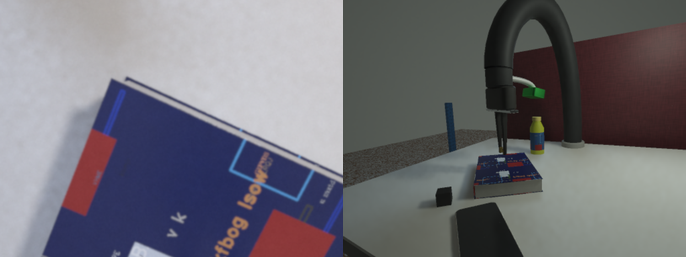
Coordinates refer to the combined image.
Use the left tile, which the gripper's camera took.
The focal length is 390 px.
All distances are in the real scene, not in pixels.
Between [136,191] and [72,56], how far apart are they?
0.074 metres

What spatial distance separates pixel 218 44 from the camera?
7.42 inches

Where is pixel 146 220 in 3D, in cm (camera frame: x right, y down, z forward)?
(-1.1, 4.2, 17.6)

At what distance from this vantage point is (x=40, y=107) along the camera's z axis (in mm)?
204

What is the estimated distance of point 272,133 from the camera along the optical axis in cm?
19.2

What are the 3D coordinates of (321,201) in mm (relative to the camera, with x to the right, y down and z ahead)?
(66, 32, 165)

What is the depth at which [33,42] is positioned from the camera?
0.652 feet

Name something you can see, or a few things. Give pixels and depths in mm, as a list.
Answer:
- book [244,248]: 173 mm

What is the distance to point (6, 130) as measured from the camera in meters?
0.208

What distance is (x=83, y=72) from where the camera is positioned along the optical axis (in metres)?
0.198

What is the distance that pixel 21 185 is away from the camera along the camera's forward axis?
0.212 metres

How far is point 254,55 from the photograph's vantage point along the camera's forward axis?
0.187 m
